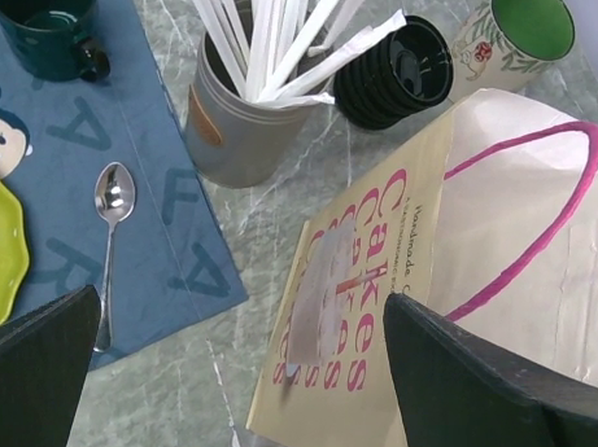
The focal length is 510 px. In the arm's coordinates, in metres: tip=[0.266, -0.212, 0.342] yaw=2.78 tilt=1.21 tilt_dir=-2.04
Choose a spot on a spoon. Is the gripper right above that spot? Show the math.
Spoon: pixel (116, 185)
Going straight down, the gripper lands at: (158, 369)
Error right in the picture ≈ -0.051 m
Error up in the picture ≈ 0.161 m
Picture right, in the arm's axes = (cos(yaw), sin(yaw)) = (cos(2.78), sin(2.78)) = (-0.935, 0.354)
Picture up, in the arm's axes = (-sin(yaw), cos(yaw)) = (-0.354, -0.935)
Move = error right × picture right + error up × picture up = -0.051 × (-0.935, 0.354) + 0.161 × (-0.354, -0.935) = (-0.009, -0.169) m
Goal = tip + move = (0.266, -0.212) + (-0.009, -0.169) = (0.257, -0.381) m
Distance to move = √((-0.009)² + (-0.169)²) = 0.169 m
Lined up (within 0.02 m)? 0.169 ≥ 0.02, so no
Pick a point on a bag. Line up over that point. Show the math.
Bag: pixel (474, 239)
Going straight down, the gripper lands at: (158, 369)
Error right in the picture ≈ 0.237 m
Error up in the picture ≈ 0.102 m
Picture right, in the arm's axes = (cos(yaw), sin(yaw)) = (cos(2.78), sin(2.78)) = (-0.935, 0.354)
Picture up, in the arm's axes = (-sin(yaw), cos(yaw)) = (-0.354, -0.935)
Move = error right × picture right + error up × picture up = 0.237 × (-0.935, 0.354) + 0.102 × (-0.354, -0.935) = (-0.258, -0.011) m
Goal = tip + move = (0.266, -0.212) + (-0.258, -0.011) = (0.008, -0.223) m
Distance to move = √((-0.258)² + (-0.011)²) = 0.258 m
Already lined up (within 0.02 m)? 0.258 ≥ 0.02, so no
